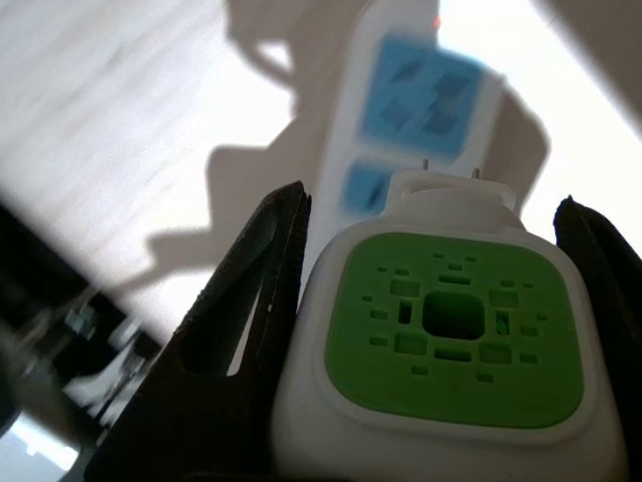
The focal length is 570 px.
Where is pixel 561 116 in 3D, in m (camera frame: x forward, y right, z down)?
(0.201, 0.091, -0.047)

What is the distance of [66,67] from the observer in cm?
21.7

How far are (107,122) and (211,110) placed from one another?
0.040 meters

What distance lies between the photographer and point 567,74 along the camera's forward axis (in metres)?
0.198

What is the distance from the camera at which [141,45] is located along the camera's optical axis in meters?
0.212

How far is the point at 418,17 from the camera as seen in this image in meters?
0.198

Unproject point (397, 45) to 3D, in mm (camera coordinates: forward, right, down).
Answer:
(197, 28, -70)

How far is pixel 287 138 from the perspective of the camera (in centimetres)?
21.3

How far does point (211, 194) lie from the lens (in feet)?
0.726

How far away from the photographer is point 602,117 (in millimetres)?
200

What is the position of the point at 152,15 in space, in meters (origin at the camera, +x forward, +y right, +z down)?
(0.209, -0.060, -0.082)

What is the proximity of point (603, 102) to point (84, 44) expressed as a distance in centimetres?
19.3

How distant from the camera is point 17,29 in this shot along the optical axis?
216mm

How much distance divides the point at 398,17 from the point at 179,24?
8.0 centimetres

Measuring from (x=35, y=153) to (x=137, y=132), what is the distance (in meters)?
0.040

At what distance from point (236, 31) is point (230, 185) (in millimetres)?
56

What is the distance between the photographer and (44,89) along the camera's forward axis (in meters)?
0.220

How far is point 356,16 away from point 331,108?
0.034m
